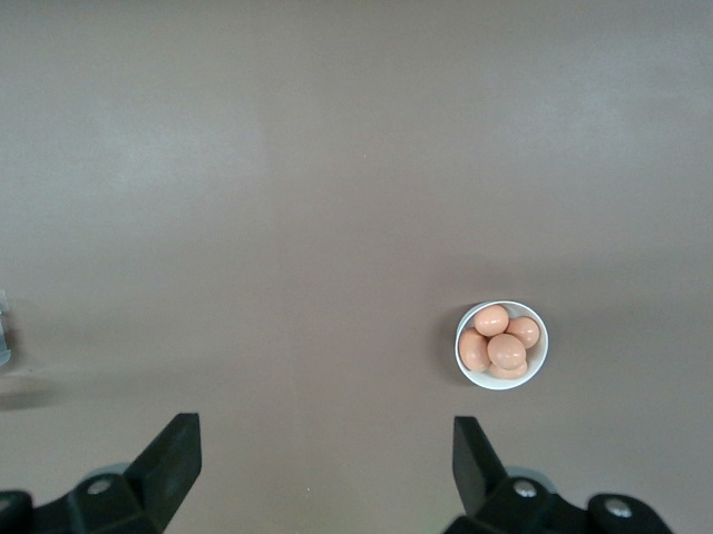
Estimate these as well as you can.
Q1. Estimate the distance from the camera to the point at (x=475, y=286). [centimeters]
A1. The distance from the camera to the point at (x=475, y=286) is 57.6 cm.

Q2. From the point at (x=475, y=286), how far is the point at (x=311, y=115) in centimeters?
A2. The distance from the point at (x=475, y=286) to the point at (x=311, y=115) is 30.7 cm.

Q3. How far from the camera would you say the point at (x=427, y=110) is in centimeters?
A3. In this image, the depth of the point at (x=427, y=110) is roughly 53.7 cm.

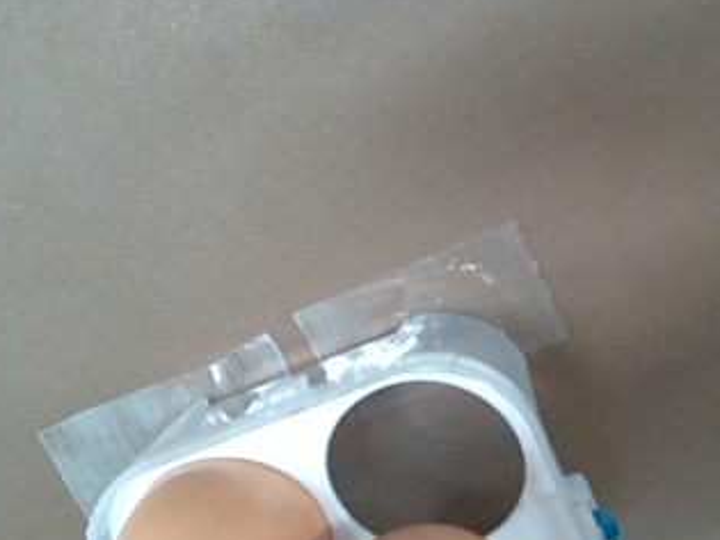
Q4. Estimate the distance from the camera to the point at (x=138, y=417). [centimeters]
A4. The distance from the camera to the point at (x=138, y=417) is 22.3 cm.

Q5. From the point at (x=174, y=413), how far is the point at (x=243, y=509) in centimeters?
A5. The distance from the point at (x=174, y=413) to the point at (x=243, y=509) is 5.4 cm.

Q6. How far from the camera would you say the point at (x=174, y=413) is in centimeters?
A6. In this image, the depth of the point at (x=174, y=413) is roughly 22.1 cm.

